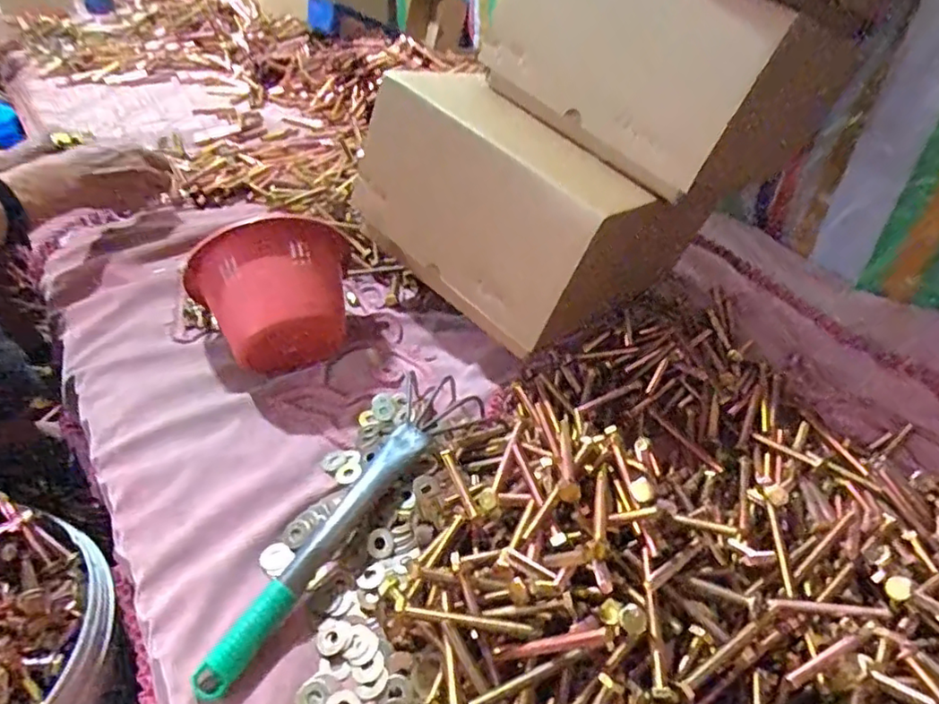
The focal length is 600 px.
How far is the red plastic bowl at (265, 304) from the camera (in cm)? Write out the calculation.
Edges: (184, 289), (343, 289)
Actual size ~ 17.1 cm
Size in the image = 343 - 184 = 159 px
Distance = focal length * actual size / size in the image = 600 * 17.1 / 159 = 64.5 cm
